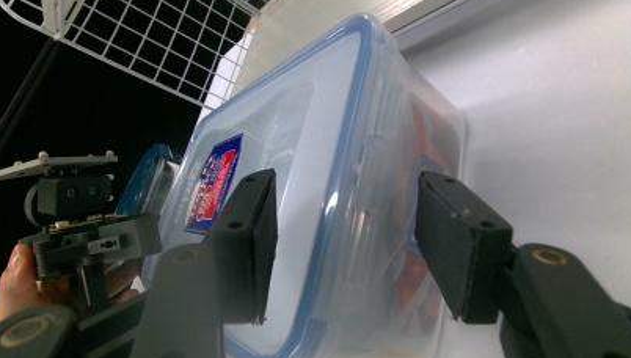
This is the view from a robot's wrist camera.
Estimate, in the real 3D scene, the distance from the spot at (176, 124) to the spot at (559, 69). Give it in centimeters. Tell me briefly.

It comes to 134.2 centimeters.

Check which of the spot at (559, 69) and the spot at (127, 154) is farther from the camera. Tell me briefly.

The spot at (127, 154) is further away.

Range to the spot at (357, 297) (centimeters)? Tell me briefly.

9.3 centimeters.

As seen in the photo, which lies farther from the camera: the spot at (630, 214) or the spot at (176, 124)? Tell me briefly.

Probably the spot at (176, 124).

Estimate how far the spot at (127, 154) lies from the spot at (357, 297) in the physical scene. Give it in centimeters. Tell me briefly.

Close to 129.9 centimeters.

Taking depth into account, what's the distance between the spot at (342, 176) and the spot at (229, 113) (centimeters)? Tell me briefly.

Around 12.8 centimeters.

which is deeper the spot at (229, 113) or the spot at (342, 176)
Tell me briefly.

Looks like the spot at (229, 113).

